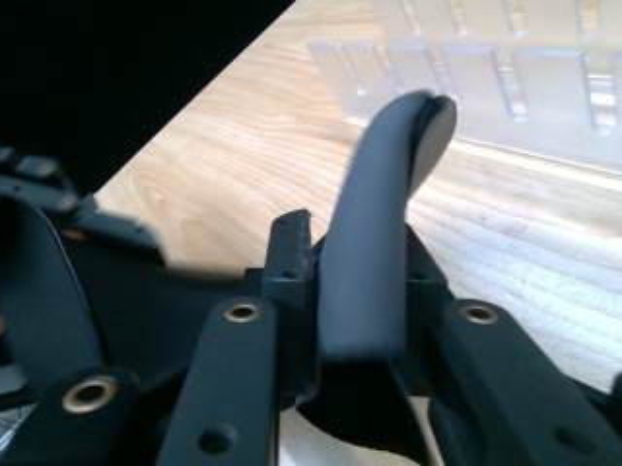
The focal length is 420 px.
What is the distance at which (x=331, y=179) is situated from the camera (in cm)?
29.5

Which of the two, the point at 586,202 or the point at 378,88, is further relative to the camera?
the point at 378,88

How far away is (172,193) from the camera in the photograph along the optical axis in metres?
0.39

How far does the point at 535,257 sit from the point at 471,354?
0.15m

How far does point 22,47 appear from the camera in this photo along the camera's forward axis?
690mm

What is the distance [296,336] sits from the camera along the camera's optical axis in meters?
0.08

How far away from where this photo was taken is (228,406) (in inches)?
2.11

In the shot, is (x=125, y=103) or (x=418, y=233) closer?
(x=418, y=233)

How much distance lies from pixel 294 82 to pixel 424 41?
0.478 feet

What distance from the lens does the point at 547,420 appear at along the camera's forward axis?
0.05 metres

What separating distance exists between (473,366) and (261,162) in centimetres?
30.8

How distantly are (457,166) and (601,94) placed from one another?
0.277 ft

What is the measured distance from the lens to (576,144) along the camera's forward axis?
0.20 meters

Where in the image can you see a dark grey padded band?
(378, 195)

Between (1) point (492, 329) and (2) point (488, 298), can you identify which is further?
(2) point (488, 298)

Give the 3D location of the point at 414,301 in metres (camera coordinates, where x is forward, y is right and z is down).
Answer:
(0.079, 0.019, 0.013)

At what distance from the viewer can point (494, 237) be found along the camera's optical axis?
0.686 ft

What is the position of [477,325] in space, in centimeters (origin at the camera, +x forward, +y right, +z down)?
(7.0, 2.8, 1.5)
